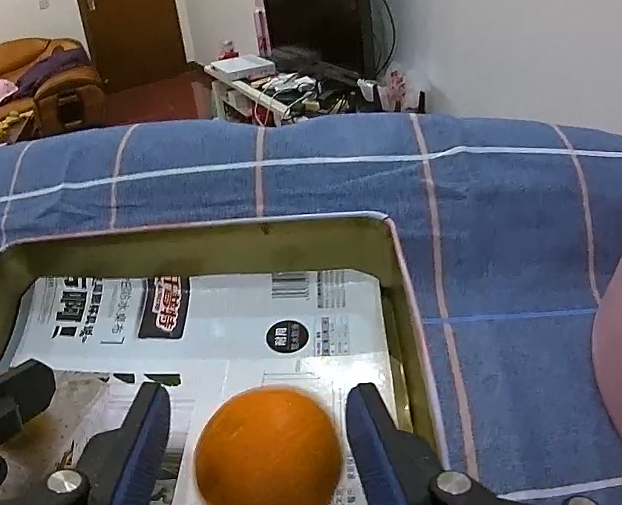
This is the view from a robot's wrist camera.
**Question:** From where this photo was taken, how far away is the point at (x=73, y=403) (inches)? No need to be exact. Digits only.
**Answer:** 7

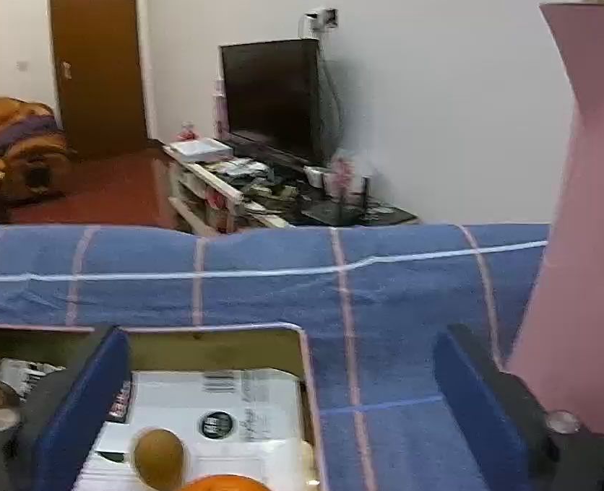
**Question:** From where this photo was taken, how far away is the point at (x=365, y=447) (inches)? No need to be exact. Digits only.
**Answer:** 8

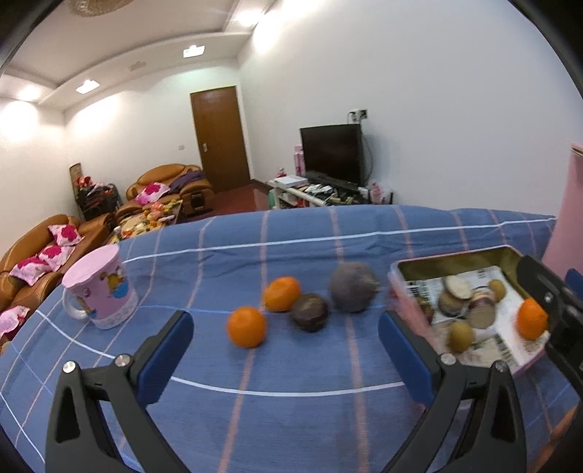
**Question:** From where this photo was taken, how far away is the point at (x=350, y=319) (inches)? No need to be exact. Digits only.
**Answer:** 8

